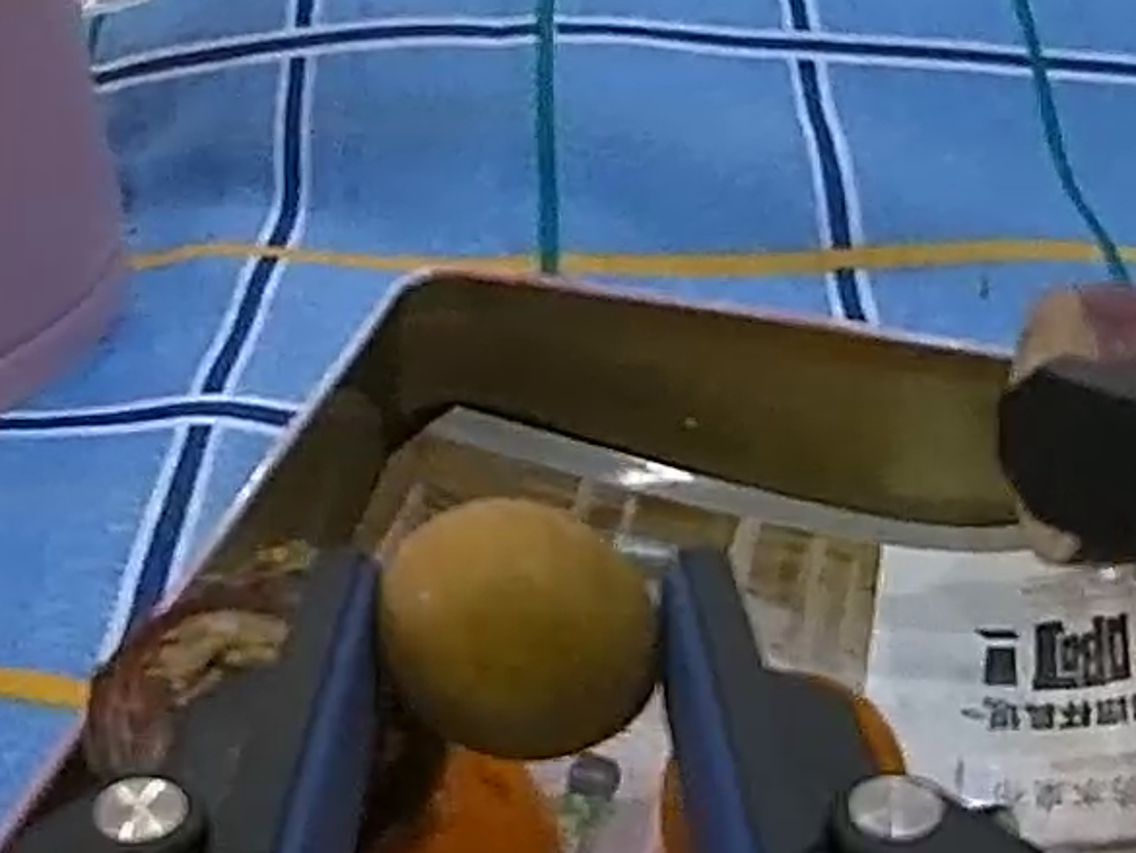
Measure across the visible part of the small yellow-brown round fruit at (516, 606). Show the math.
Physical size ≈ 2.6 cm
Opposite edges: (516, 498), (516, 760)
Size in pixels = 760 − 498 = 262 px
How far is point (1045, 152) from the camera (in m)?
0.332
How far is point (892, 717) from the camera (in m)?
0.188
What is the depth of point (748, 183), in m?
0.321
